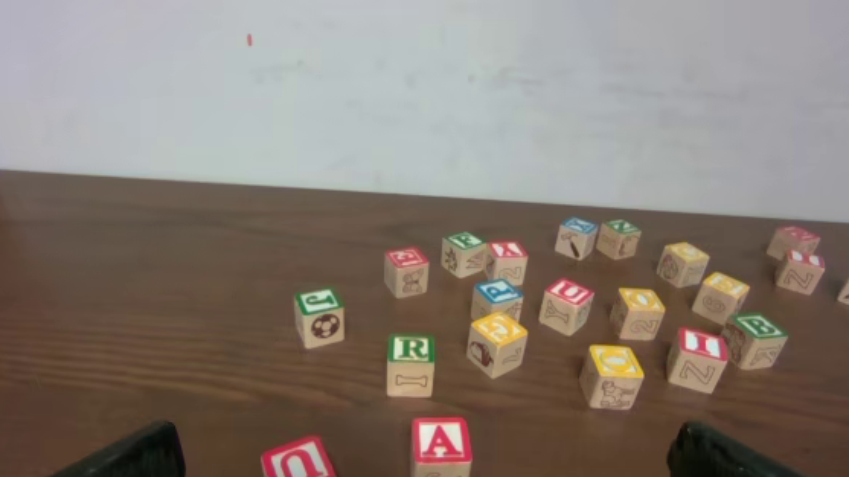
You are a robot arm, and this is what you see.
the cube at <610, 380> sideways correction ... right by 0.12 metres
lateral correction for the block at <299, 471> ... left by 0.06 metres
depth reading for the cube at <610, 380> ... 0.32 metres
Camera frame vertical offset sign from the gripper axis for the block at <299, 471> ... down
